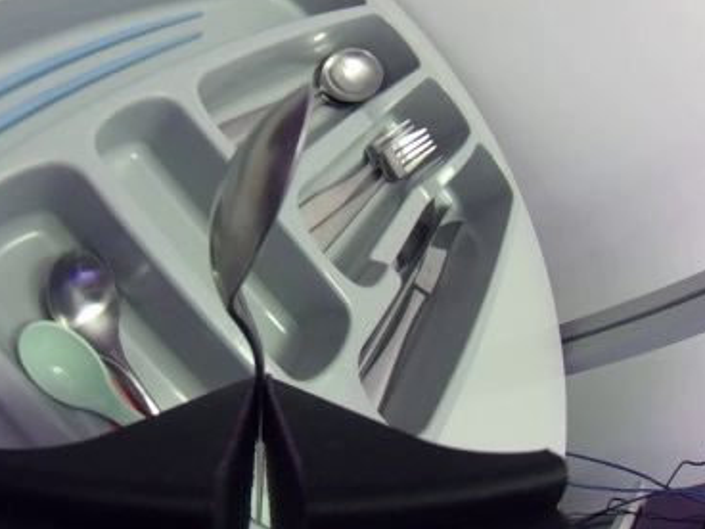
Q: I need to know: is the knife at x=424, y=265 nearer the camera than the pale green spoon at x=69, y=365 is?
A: nope
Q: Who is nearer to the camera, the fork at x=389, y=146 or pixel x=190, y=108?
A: It's pixel x=190, y=108.
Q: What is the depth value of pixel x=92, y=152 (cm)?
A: The depth is 12.5 cm.
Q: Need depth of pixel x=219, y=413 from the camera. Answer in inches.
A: It's roughly 2.7 in from the lens.
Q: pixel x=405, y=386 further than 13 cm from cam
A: yep
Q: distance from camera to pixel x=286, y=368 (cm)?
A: The camera is 17.5 cm from pixel x=286, y=368.
